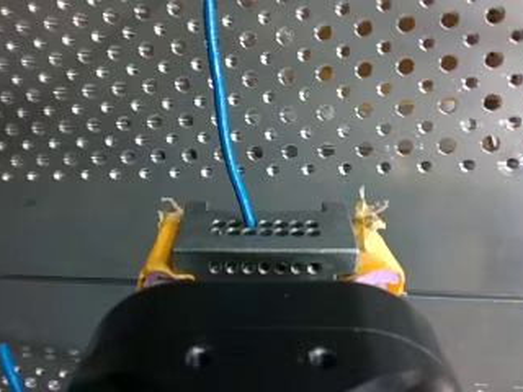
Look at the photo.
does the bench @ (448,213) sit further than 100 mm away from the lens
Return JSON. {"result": true}
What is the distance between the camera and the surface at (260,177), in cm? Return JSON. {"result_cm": 27.7}
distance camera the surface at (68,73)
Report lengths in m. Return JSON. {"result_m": 0.295}
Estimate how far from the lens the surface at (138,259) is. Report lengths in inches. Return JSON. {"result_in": 12.2}
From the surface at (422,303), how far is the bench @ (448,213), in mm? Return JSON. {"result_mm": 52}
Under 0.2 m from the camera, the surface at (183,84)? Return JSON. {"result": false}
